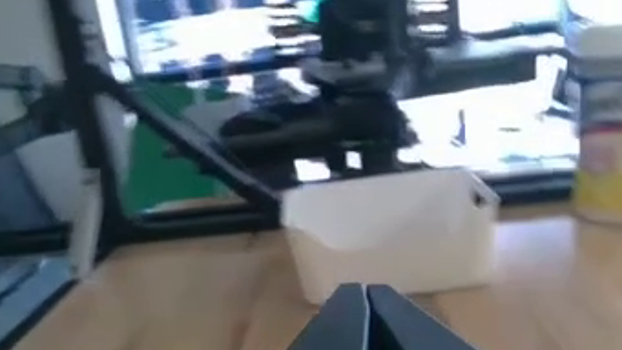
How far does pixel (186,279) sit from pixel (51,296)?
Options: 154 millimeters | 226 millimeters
154 millimeters
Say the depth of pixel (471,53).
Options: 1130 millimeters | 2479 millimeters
1130 millimeters
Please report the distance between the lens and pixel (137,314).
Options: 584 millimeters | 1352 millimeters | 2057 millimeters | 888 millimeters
584 millimeters
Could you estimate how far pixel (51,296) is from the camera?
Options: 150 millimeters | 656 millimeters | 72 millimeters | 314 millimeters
656 millimeters
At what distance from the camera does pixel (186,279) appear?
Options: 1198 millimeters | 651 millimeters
651 millimeters
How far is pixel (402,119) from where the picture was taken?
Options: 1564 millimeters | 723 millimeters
723 millimeters
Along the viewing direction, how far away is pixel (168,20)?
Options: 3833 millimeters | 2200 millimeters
3833 millimeters
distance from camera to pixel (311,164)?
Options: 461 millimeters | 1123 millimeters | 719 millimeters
1123 millimeters
